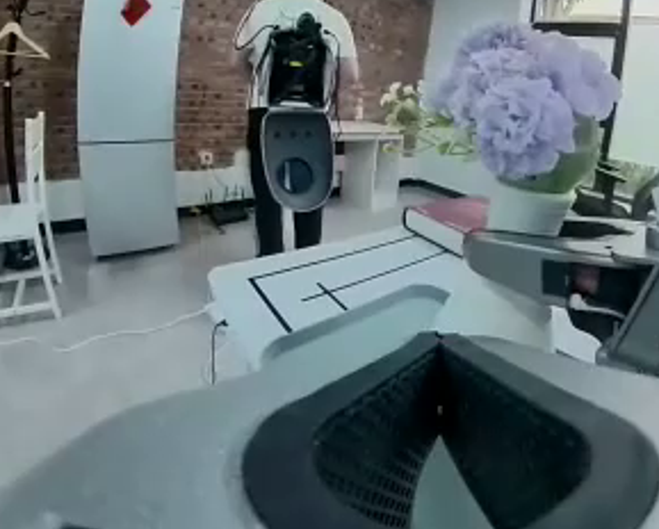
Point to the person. (270, 210)
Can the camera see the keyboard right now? no
